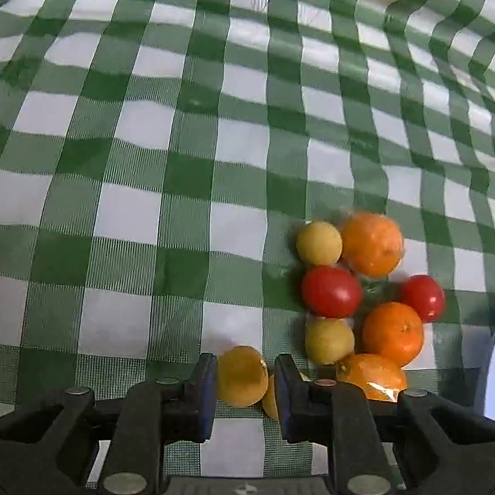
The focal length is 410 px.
- How much jaw opening does the small yellow fruit seen at <317, 239> require?
- 26 millimeters
